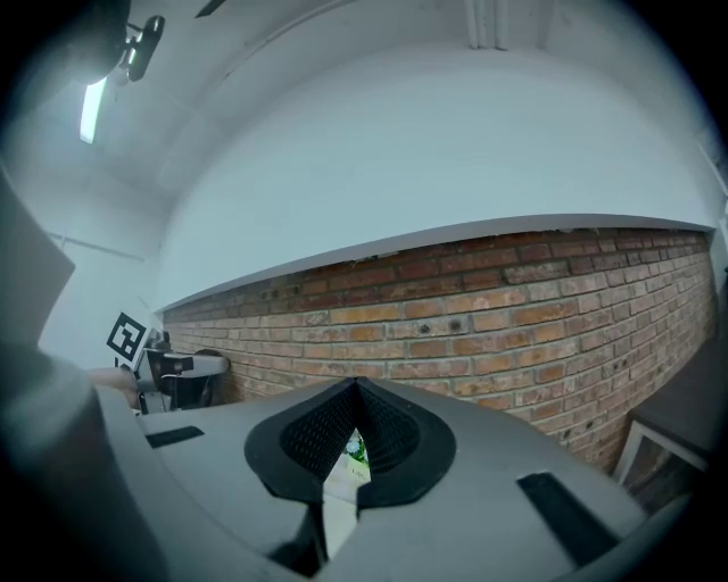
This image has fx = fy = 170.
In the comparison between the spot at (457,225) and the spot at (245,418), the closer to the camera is the spot at (245,418).
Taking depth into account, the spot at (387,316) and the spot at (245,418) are 0.473 m apart.
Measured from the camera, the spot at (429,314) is 0.464 m away.
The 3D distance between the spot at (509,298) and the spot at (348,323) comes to 0.483 m.
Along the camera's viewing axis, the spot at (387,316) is 0.505 m out.
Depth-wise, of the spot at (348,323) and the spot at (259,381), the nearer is the spot at (348,323).
